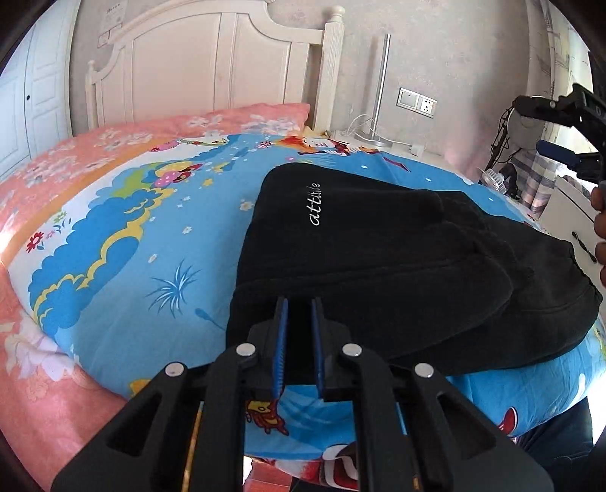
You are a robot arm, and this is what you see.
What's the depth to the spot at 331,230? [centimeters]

around 17.0cm

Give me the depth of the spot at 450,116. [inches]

around 28.9in

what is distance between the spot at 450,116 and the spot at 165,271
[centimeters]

around 111.2cm

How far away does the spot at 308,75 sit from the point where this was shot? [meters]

around 0.721m

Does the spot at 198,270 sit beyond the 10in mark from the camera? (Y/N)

N

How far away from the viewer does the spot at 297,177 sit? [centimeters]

around 23.4cm

